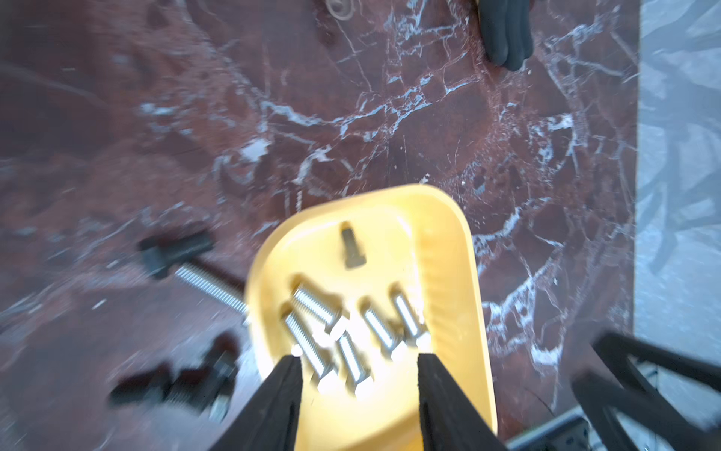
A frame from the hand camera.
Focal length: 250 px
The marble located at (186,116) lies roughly 19.5 centimeters from the fingertips.
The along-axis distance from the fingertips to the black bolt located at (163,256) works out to 7.4 centimeters.
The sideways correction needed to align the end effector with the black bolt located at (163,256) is 12.5 centimeters to the left.
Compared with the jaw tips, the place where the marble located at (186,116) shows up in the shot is higher.
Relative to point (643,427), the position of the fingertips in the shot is higher.
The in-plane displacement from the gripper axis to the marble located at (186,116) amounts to 12.4 centimeters to the left and 7.1 centimeters up.
